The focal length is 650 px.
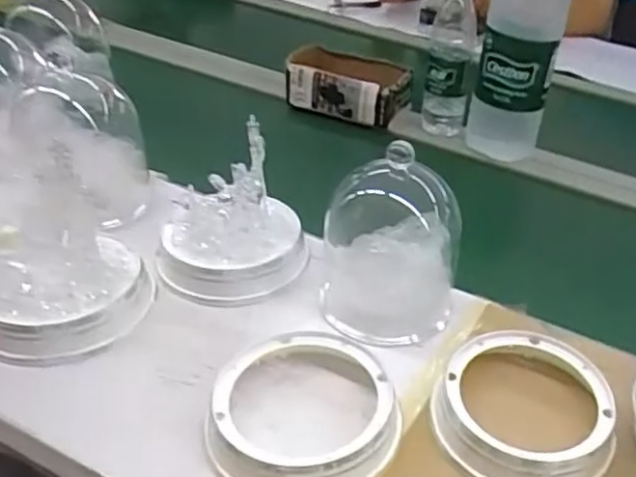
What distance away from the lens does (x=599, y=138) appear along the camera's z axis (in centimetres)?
103.7

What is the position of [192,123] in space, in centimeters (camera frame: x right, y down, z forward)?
(-23.3, -21.9, 129.1)

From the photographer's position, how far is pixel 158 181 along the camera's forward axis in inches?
31.46

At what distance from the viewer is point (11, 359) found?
58.6 centimetres

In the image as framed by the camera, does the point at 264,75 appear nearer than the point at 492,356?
No

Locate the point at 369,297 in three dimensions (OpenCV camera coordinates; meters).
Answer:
(0.048, 0.055, 0.594)

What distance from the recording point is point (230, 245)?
66.2 centimetres

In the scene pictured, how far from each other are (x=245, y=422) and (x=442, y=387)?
16.3cm

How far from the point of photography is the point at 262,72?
117.6 cm

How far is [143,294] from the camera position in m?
0.633

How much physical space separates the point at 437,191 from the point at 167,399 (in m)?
0.297

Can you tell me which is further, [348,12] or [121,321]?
[348,12]

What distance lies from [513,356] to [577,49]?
75.5cm

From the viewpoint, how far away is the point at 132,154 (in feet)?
2.492

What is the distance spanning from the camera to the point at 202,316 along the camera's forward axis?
2.056 feet

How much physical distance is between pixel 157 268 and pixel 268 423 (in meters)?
0.223

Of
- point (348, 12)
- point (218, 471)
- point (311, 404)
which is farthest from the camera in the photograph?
point (348, 12)

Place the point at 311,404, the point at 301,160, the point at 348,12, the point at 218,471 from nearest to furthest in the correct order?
the point at 218,471 → the point at 311,404 → the point at 301,160 → the point at 348,12

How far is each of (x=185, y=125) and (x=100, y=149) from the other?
0.564 m

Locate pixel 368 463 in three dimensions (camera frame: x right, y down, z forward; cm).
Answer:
(3.7, 16.4, 46.5)

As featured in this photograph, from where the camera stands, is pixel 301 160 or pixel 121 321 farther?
pixel 301 160

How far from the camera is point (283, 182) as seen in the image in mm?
1099
